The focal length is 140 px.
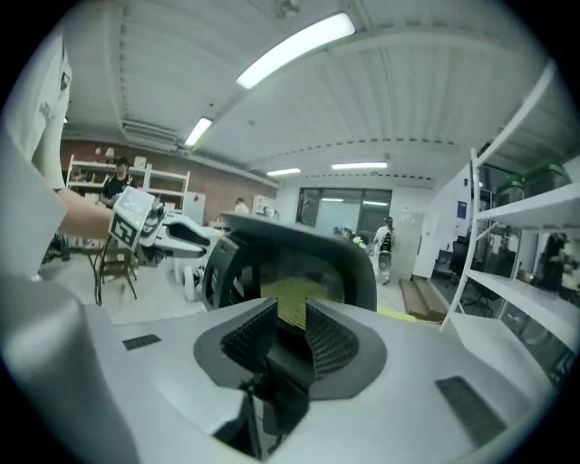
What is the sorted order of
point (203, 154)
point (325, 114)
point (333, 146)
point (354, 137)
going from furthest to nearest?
point (203, 154)
point (333, 146)
point (354, 137)
point (325, 114)

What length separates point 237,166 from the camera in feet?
13.821

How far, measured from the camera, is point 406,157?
2213 millimetres

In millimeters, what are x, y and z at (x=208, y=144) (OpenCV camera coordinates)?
(-2187, -2345, 2989)

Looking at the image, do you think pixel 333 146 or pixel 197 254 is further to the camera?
pixel 333 146

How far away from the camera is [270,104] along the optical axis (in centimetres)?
168.1

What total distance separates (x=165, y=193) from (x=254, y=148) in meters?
2.565

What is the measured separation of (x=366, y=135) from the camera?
6.592ft

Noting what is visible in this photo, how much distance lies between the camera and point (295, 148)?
3033 mm

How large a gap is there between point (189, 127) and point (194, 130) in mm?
793

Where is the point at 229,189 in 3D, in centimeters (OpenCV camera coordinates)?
(-205.1, -142.2, 429.7)

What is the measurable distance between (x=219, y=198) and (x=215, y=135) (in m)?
1.979

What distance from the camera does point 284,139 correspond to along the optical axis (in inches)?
106.08

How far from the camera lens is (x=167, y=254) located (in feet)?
0.651

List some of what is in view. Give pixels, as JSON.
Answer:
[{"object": "backrest", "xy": [291, 257]}]

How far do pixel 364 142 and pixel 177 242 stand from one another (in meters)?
3.176

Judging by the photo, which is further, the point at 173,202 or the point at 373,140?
the point at 173,202

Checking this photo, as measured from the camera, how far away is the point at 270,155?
142.70 inches
